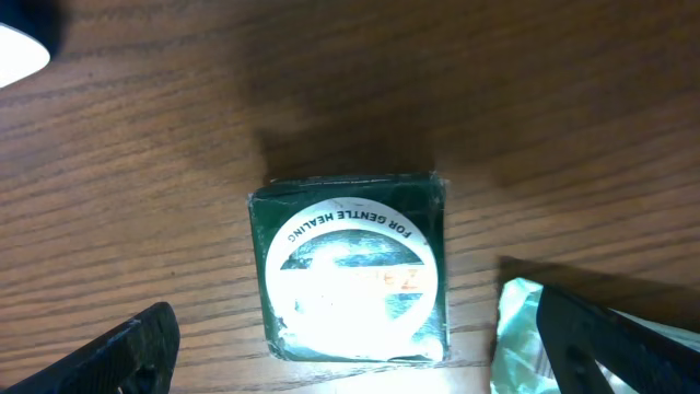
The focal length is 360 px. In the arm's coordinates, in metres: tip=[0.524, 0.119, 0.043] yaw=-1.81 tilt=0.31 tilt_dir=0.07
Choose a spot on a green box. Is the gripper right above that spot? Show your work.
Green box: pixel (350, 268)
Going straight down, the gripper lands at: (351, 299)
Gap right in the image ≈ 0.000 m
Gap up in the image ≈ 0.010 m
Image right, in the arm's axes = (cos(yaw), sin(yaw)) = (cos(-1.81), sin(-1.81)) = (-0.237, -0.972)
Image up, in the arm's axes = (-sin(yaw), cos(yaw)) = (0.972, -0.237)
Move = gap right × image right + gap up × image up = 0.000 × (-0.237, -0.972) + 0.010 × (0.972, -0.237) = (0.010, -0.002) m
New position = tip + move = (0.524, 0.119) + (0.010, -0.002) = (0.534, 0.117) m
Length of the move = √(0.010² + (-0.002)²) = 0.010 m
Lined up (within 0.02 m)? 0.010 < 0.02, so yes
